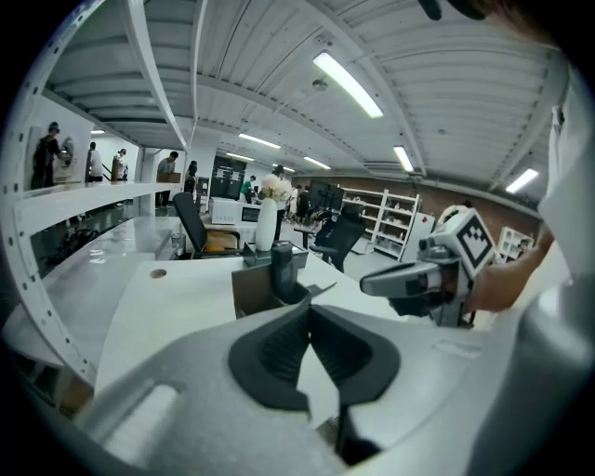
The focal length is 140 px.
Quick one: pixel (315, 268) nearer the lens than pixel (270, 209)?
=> no
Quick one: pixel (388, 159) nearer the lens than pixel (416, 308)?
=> no
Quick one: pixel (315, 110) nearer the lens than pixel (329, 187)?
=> yes
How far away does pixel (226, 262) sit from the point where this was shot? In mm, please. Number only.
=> 517
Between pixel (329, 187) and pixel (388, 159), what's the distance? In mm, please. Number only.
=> 1999
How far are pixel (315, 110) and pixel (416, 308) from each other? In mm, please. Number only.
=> 3315
